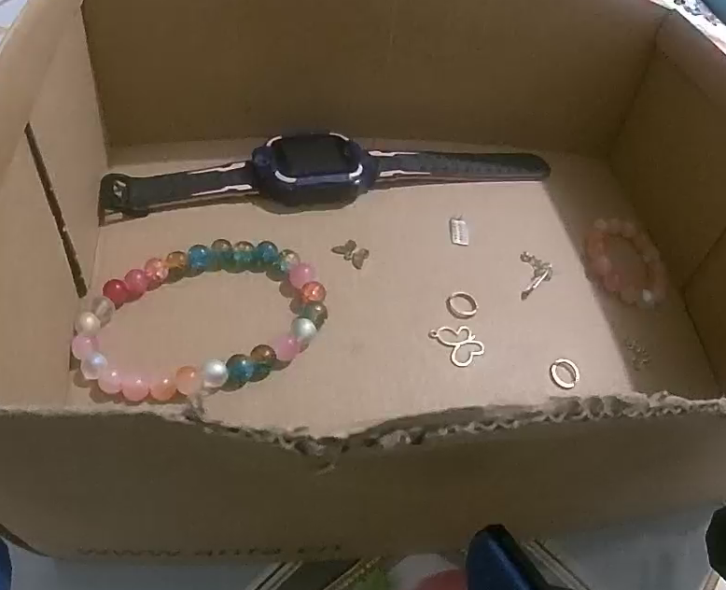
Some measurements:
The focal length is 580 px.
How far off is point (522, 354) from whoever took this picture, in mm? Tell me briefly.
Point (522, 354) is at a depth of 234 mm.
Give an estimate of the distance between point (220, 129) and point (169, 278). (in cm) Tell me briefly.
A straight line from point (220, 129) to point (169, 278) would be 9.6 cm long.
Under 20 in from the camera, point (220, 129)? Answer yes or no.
Yes.
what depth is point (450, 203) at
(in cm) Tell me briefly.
The distance between the lens and point (450, 203) is 28.2 cm.
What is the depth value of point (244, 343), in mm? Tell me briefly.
In camera coordinates, point (244, 343) has a depth of 213 mm.
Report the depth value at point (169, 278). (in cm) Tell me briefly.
From where the picture was taken, point (169, 278) is about 22.5 cm away.
